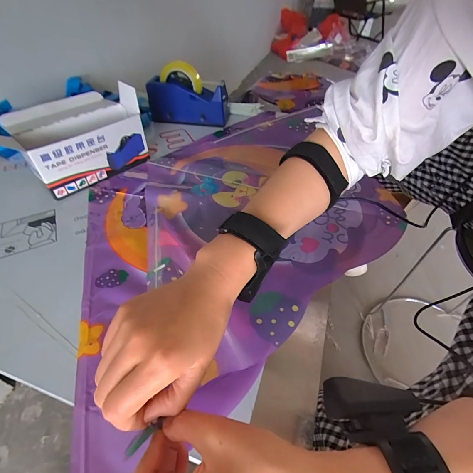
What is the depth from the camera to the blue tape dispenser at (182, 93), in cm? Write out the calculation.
Edges: (147, 93), (227, 93)
Real size parallel to the image plane ≈ 21.6 cm
Size in pixels = 227 - 147 = 80 px
Focal length ≈ 280 px
Distance = focal length * real size / size in pixels = 280 * 21.6 / 80 = 75.6 cm
